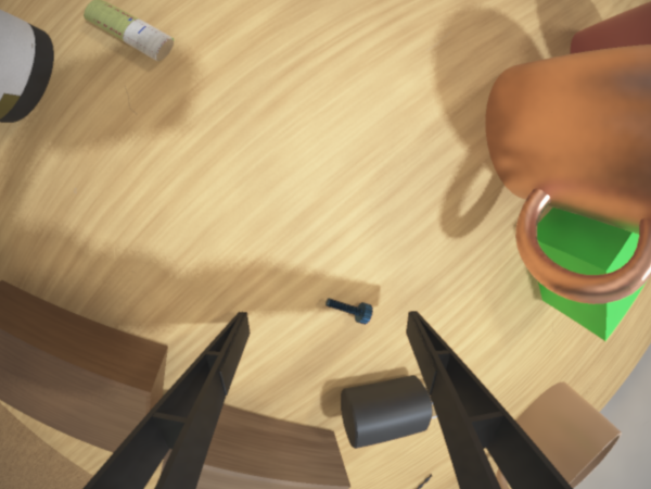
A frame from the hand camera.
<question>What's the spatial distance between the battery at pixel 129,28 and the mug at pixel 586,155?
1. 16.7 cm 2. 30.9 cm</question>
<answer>1</answer>
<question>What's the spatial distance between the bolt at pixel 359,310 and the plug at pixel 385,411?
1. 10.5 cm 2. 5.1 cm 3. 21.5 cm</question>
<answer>2</answer>
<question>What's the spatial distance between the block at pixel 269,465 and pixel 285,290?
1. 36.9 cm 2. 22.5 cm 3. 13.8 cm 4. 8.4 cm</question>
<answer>4</answer>
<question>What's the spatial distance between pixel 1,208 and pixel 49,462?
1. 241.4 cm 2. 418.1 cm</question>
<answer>1</answer>
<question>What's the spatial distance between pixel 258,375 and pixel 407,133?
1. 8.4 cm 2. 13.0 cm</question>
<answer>2</answer>
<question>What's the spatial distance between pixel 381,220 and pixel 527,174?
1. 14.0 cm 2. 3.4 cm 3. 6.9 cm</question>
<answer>3</answer>
